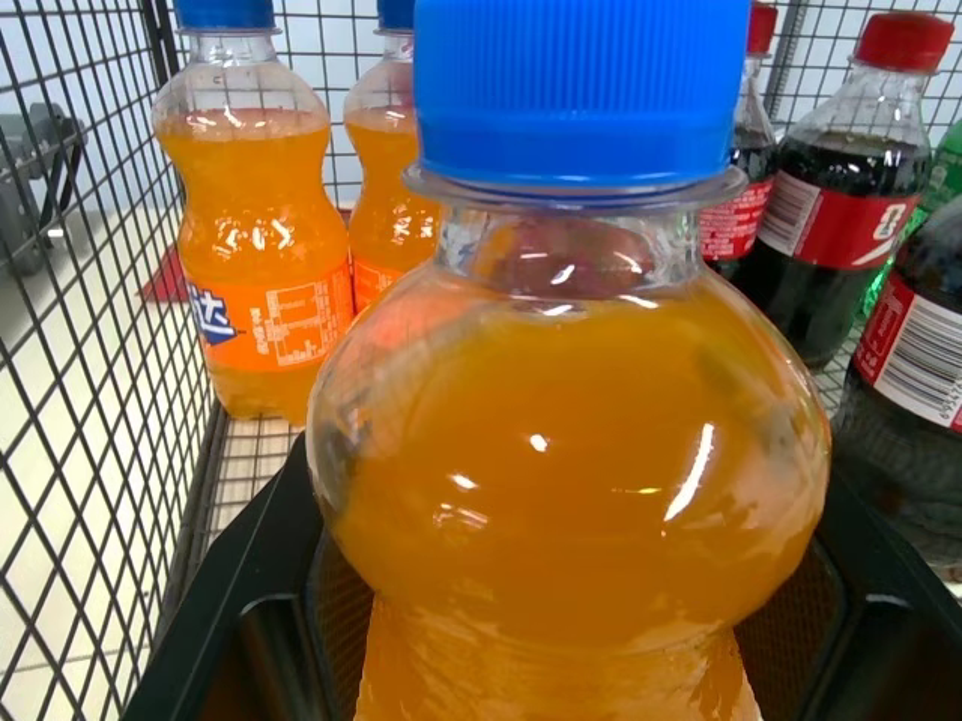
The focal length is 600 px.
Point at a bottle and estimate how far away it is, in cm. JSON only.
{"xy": [262, 247], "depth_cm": 22.6}
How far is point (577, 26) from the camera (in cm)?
5.2
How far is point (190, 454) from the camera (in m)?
0.254
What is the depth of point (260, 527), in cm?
6.7
